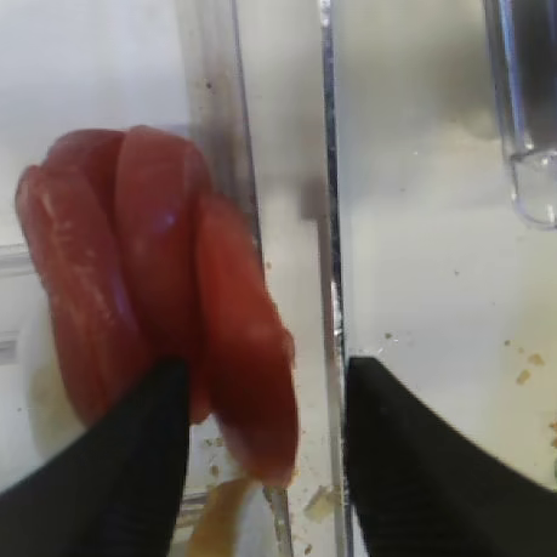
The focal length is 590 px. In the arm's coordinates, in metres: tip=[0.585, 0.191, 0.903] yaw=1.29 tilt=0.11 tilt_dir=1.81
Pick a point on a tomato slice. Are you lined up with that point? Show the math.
Tomato slice: pixel (104, 352)
Spot straight below the gripper: (268, 400)
Offset right in the picture ≈ -0.032 m
Offset up in the picture ≈ 0.010 m
Picture right, in the arm's axes = (cos(yaw), sin(yaw)) = (cos(1.29), sin(1.29)) = (0.277, 0.961)
Picture up, in the arm's axes = (-sin(yaw), cos(yaw)) = (-0.961, 0.277)
Move = offset right × picture right + offset up × picture up = -0.032 × (0.277, 0.961) + 0.010 × (-0.961, 0.277) = (-0.018, -0.028) m
New position = tip + move = (0.585, 0.191) + (-0.018, -0.028) = (0.567, 0.163) m
Length of the move = √((-0.018)² + (-0.028)²) = 0.033 m
Lined up (within 0.02 m)? 0.033 ≥ 0.02, so no
